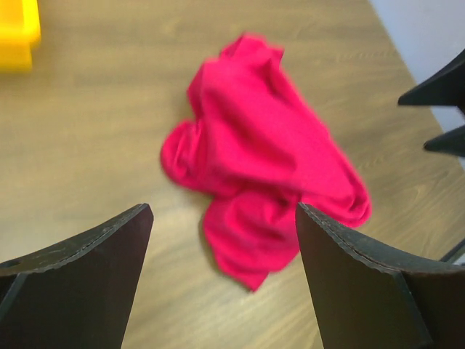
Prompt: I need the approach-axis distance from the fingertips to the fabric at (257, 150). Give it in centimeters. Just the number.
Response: 12.3

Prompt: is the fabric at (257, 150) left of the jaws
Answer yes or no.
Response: no

